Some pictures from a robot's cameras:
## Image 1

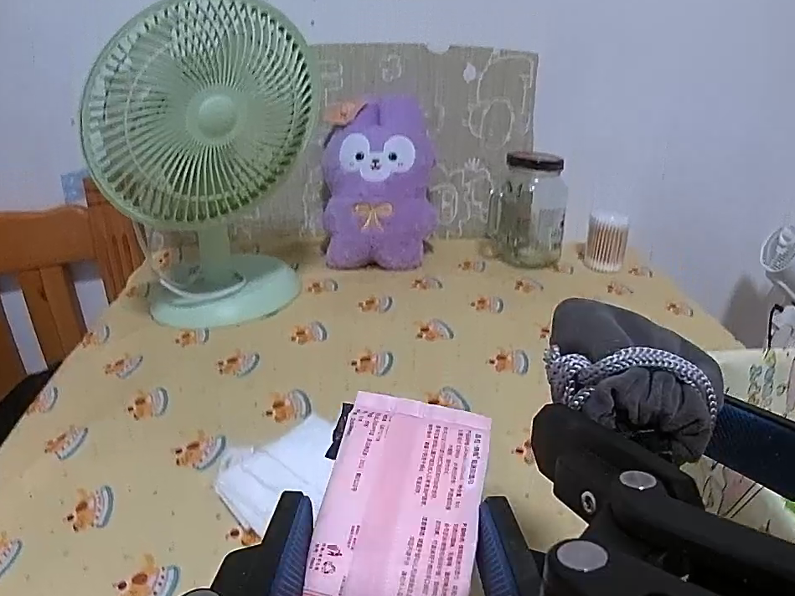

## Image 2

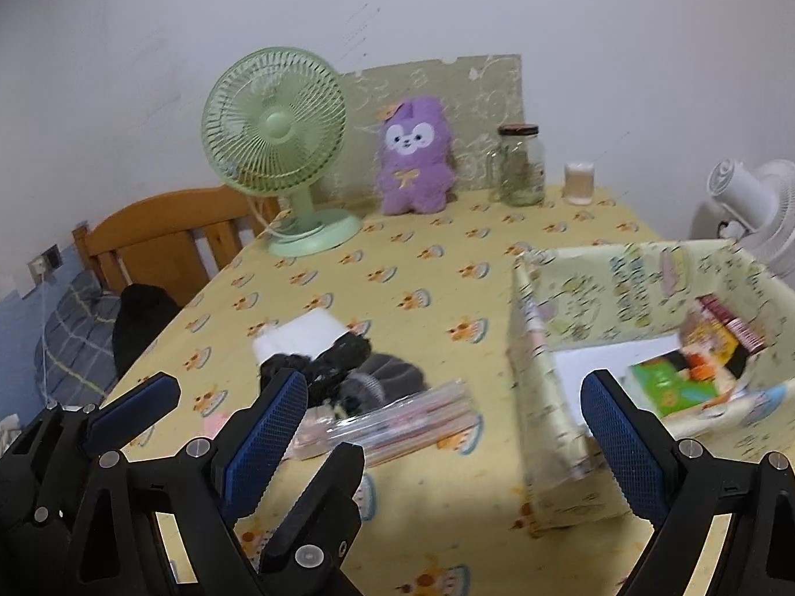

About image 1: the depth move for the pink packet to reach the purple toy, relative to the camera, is farther
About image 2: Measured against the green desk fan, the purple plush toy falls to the right in the image.
